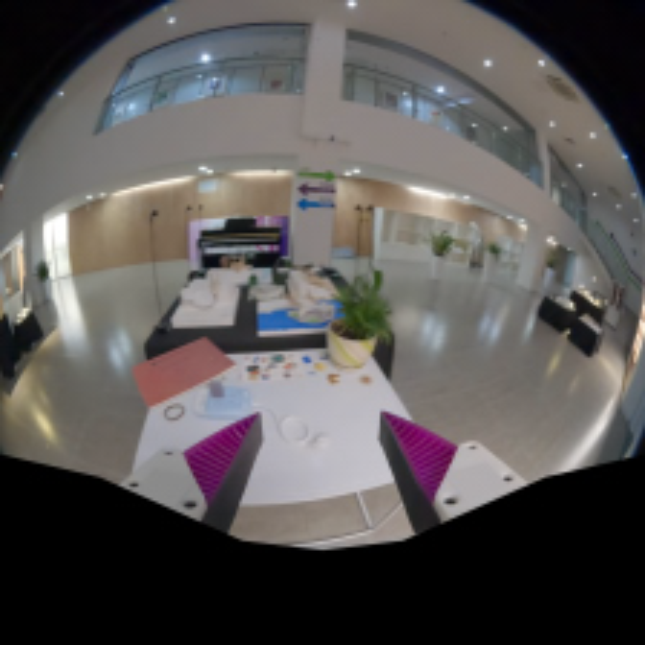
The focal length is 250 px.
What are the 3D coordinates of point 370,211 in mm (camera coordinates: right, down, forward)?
(1178, -2741, 5804)

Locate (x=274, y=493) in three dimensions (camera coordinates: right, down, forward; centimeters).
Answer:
(-10.9, 39.4, 46.8)

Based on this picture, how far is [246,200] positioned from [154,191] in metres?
2.392

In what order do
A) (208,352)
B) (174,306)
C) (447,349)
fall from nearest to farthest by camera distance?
(208,352)
(174,306)
(447,349)

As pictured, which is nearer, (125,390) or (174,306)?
(174,306)

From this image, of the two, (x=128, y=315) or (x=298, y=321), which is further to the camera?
(x=128, y=315)

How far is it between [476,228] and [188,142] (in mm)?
7795

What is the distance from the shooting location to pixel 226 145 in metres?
2.779

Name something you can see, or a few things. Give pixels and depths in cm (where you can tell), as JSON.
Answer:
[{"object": "white table", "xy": [318, 398], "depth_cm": 77.9}, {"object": "small dark ring", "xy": [174, 413]}, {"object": "piano", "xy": [243, 237], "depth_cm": 379.1}, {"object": "potted plant", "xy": [358, 318], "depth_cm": 81.6}, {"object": "red sheet", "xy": [179, 370], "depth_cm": 81.6}]

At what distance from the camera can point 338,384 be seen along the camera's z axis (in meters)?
0.852

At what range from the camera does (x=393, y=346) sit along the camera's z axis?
127.2 centimetres

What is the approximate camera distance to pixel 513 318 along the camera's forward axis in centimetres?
372.5

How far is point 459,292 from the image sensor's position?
470.1cm

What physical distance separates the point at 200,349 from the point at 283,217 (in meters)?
5.153

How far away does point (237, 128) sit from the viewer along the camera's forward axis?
266.3 cm

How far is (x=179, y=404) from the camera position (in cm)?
67.6

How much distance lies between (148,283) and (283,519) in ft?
15.501

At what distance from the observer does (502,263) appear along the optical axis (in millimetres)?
6424
